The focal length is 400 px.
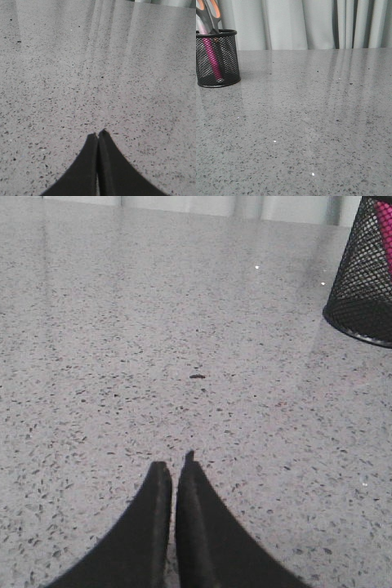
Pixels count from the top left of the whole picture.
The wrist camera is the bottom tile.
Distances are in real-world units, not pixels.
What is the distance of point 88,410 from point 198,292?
17.3 centimetres

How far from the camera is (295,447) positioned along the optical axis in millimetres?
199

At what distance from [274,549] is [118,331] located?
0.17m

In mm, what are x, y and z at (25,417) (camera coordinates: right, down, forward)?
(-83, 12, 193)

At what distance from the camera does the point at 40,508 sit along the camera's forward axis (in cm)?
15.5

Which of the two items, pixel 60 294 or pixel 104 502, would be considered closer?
pixel 104 502

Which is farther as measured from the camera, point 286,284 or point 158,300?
point 286,284

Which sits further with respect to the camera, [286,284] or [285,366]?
[286,284]

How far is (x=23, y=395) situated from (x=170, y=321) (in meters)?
0.12

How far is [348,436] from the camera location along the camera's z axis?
21.0 cm

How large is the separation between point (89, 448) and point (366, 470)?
0.13m

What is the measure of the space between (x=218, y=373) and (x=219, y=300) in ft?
0.35

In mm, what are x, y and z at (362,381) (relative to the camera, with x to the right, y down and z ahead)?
(102, -7, 254)

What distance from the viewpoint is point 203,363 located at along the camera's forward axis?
250mm

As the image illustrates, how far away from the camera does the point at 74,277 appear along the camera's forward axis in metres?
0.33

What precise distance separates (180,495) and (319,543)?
0.272ft

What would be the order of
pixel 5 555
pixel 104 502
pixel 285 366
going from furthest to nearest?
pixel 285 366, pixel 104 502, pixel 5 555

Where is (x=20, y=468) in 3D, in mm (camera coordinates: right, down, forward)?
(-74, 32, 168)

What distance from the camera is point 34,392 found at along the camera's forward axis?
0.683ft

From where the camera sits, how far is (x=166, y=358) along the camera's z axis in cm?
24.9

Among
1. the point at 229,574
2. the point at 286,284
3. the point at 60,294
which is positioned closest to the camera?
the point at 229,574

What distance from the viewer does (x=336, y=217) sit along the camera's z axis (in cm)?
57.9

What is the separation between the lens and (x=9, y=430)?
0.607 ft
